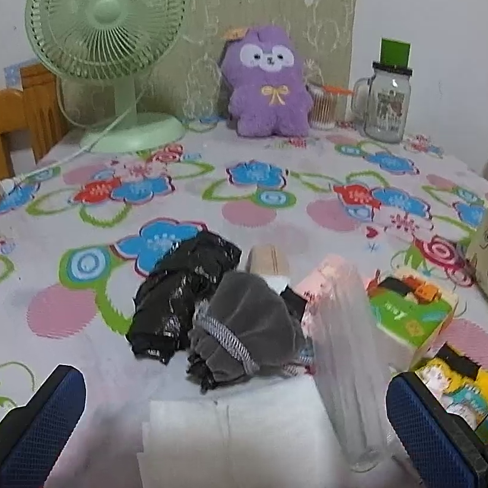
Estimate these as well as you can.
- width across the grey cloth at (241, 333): 5cm
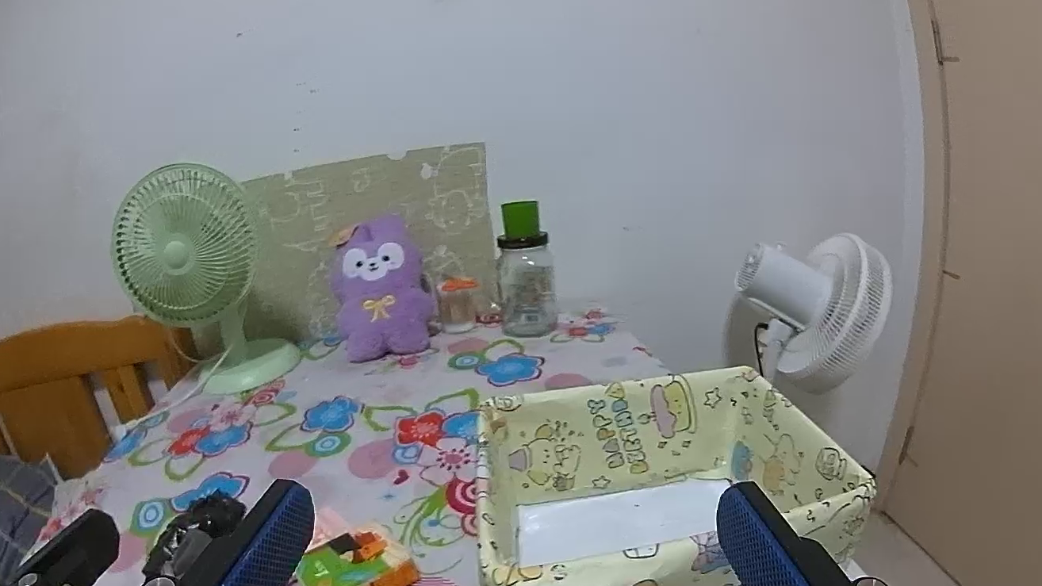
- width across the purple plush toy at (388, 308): 13cm
